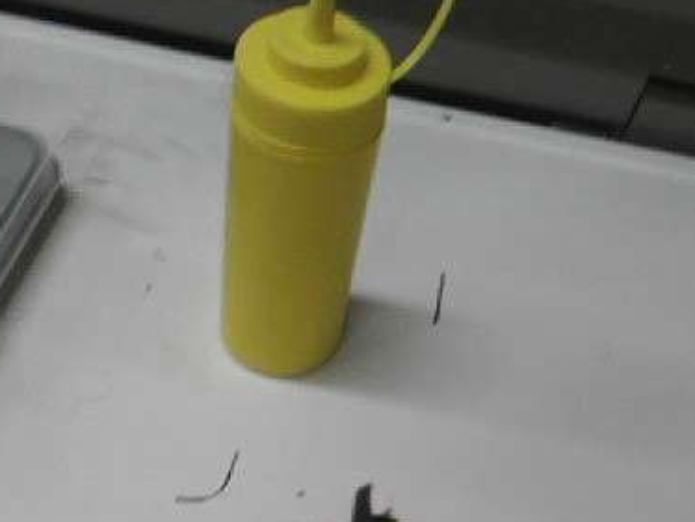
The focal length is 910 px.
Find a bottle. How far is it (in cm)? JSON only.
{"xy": [309, 67], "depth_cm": 32.9}
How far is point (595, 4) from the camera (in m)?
0.536
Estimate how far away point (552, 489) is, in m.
0.438
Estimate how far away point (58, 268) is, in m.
0.489
